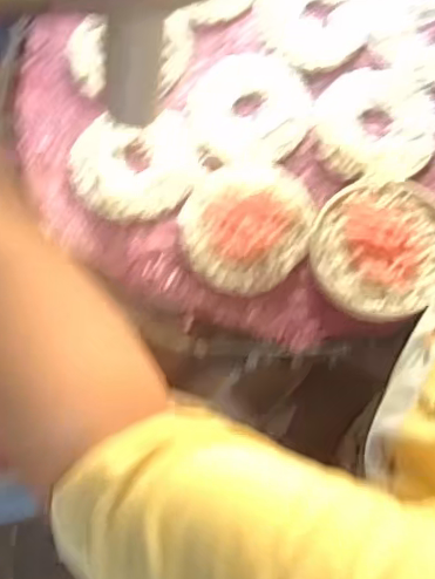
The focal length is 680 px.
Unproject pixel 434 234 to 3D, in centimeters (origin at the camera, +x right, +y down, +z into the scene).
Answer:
(13.1, -3.3, 42.5)

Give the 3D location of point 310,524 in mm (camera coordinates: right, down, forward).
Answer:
(28, 71, 211)

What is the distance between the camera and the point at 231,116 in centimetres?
45.1

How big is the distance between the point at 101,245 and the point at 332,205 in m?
0.146

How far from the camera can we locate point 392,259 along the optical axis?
0.415 m

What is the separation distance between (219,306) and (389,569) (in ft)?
0.763

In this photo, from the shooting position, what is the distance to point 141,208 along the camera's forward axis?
42.5cm

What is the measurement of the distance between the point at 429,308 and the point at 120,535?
0.234m

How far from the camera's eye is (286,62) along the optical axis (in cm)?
46.8

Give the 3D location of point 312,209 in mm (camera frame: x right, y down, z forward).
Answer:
(58, -50, 427)

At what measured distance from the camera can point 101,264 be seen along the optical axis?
0.415 m

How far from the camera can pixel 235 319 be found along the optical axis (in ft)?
1.341

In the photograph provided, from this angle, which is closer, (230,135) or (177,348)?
(177,348)

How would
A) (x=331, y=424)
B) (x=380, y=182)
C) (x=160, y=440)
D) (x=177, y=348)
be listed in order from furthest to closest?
(x=331, y=424) > (x=380, y=182) > (x=177, y=348) > (x=160, y=440)

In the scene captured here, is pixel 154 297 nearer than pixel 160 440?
No

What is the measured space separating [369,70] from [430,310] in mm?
175

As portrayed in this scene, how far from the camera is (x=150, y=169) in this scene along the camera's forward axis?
0.435 m

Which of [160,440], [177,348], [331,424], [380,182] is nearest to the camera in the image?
[160,440]

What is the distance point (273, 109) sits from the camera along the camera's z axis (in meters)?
0.456

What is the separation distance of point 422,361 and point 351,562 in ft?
0.576

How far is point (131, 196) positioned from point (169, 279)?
0.194 ft

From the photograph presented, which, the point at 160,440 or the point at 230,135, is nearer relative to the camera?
the point at 160,440

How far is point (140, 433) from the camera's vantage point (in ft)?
0.844
